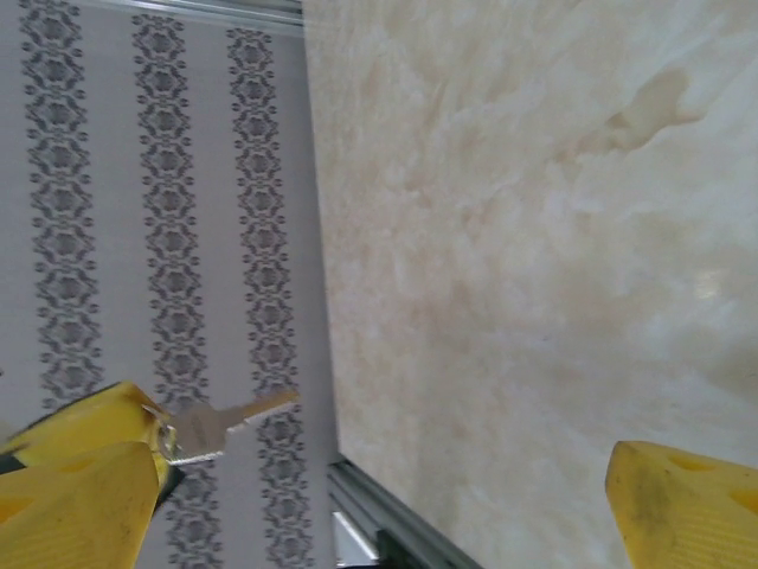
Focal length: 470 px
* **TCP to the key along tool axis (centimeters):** 7.4
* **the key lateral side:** left
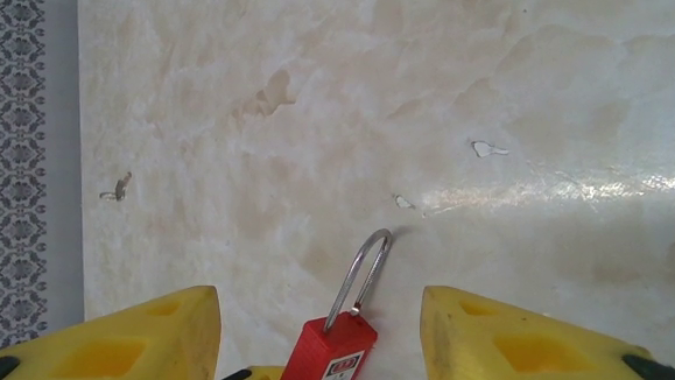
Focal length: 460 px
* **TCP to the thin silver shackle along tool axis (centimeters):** 12.3
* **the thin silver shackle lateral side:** right
